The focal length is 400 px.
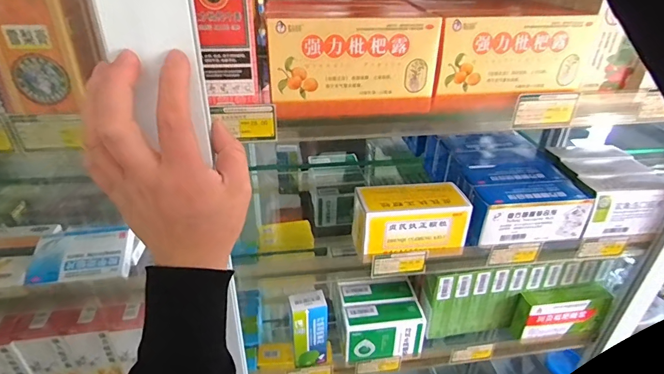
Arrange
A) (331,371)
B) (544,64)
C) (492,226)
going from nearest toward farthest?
(544,64) < (492,226) < (331,371)

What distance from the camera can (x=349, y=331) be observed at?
58.6 centimetres

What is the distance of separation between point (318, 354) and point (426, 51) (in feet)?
1.50

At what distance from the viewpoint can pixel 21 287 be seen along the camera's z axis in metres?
0.45

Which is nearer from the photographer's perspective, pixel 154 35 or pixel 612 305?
pixel 154 35

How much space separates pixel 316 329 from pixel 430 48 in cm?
41.2

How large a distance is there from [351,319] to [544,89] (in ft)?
1.29

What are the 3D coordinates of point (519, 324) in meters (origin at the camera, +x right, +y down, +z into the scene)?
(0.311, 0.228, 0.671)

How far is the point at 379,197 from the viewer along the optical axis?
20.20 inches

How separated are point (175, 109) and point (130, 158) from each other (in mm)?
42

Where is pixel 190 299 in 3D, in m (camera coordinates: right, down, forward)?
(-0.110, 0.088, 0.313)

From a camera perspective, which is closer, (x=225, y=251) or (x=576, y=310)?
(x=225, y=251)

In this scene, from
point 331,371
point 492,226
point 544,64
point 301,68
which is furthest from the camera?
point 331,371

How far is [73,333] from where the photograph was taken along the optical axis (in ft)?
1.72

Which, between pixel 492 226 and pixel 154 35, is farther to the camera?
pixel 492 226

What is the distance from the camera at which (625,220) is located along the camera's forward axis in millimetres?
547

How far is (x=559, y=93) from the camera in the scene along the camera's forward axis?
1.421ft

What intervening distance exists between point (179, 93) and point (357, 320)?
1.469 feet

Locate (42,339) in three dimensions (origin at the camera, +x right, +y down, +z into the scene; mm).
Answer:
(-374, 197, 518)

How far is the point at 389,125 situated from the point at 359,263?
0.19 m

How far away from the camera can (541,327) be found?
656 mm

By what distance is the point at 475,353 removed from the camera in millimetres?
647

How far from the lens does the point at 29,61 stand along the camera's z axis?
0.34m
